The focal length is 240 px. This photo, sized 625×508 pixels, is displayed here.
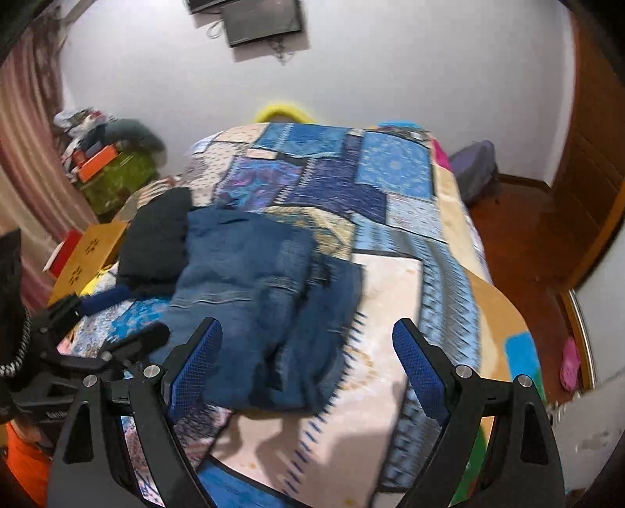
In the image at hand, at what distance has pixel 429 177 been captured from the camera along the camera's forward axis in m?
0.55

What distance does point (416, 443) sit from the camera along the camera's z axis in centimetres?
13.5

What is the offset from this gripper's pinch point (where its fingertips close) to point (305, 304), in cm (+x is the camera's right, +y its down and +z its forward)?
(-0.1, 1.0, 11.3)

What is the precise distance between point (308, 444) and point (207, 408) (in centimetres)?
12.1

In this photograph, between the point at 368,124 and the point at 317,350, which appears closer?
the point at 317,350

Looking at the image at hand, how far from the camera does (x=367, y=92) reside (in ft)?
3.52

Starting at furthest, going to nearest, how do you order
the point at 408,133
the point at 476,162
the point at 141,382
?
1. the point at 476,162
2. the point at 408,133
3. the point at 141,382

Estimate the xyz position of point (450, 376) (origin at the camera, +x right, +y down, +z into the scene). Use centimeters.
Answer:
(5.1, 4.2, 6.6)

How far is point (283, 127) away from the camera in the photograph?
670 millimetres

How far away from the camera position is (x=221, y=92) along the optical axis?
3.617 ft

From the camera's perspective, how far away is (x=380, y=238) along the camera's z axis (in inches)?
12.38

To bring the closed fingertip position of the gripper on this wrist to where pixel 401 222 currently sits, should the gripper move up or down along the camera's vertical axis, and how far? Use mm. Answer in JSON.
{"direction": "up", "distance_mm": 108}

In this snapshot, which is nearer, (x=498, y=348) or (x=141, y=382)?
(x=141, y=382)

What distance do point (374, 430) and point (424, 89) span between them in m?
1.50

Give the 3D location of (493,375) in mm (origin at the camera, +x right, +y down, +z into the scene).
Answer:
(207, 128, 180)

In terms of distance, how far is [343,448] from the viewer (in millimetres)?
144

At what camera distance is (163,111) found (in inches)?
45.68

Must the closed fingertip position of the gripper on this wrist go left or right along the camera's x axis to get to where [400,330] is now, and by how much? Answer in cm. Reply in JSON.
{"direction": "right", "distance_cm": 4.3}

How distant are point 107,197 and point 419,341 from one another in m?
1.75

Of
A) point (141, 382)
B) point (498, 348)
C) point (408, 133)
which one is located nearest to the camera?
point (141, 382)

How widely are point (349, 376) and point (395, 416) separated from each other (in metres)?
0.06

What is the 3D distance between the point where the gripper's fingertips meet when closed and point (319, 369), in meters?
0.10

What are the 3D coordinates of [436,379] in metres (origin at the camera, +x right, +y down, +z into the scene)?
(0.046, 0.042, 0.067)

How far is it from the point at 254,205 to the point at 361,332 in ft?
1.01

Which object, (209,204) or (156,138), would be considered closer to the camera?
(209,204)

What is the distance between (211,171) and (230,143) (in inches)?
4.50

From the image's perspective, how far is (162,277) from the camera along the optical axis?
39.9cm
